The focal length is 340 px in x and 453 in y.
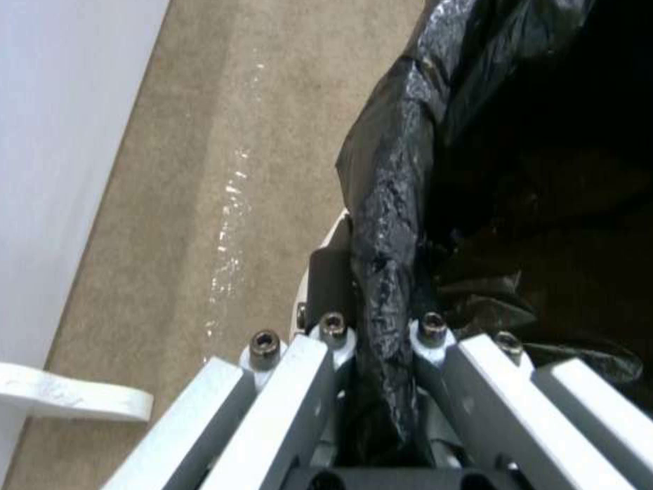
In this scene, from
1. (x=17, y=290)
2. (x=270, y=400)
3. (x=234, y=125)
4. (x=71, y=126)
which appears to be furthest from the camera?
(x=234, y=125)

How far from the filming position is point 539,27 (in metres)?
0.139

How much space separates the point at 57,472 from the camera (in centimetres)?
41.0

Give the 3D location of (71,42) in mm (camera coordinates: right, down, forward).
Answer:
(-325, -193, 434)

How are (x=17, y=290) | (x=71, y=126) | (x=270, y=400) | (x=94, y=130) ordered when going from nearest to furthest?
(x=270, y=400)
(x=17, y=290)
(x=71, y=126)
(x=94, y=130)

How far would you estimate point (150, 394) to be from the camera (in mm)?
458

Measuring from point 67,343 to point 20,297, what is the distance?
0.327ft

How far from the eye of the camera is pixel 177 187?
0.581 metres

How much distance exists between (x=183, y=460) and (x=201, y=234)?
1.713 feet

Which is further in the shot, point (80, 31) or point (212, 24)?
point (212, 24)

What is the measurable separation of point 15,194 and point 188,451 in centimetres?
43.3

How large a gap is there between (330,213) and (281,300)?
0.151m

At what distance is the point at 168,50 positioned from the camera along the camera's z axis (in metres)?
0.700

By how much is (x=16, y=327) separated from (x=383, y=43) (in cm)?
77.4

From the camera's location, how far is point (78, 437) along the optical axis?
1.401 feet

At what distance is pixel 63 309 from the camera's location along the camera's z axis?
462mm

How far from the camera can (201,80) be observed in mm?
681

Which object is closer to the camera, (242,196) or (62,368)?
(62,368)

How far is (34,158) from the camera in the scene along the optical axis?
15.29 inches

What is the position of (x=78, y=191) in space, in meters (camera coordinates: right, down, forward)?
(-0.344, -0.055, 0.474)

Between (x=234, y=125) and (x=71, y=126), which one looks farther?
(x=234, y=125)

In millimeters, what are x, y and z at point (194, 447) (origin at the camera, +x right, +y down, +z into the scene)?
(-26, 30, 68)

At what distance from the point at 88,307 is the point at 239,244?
220 millimetres
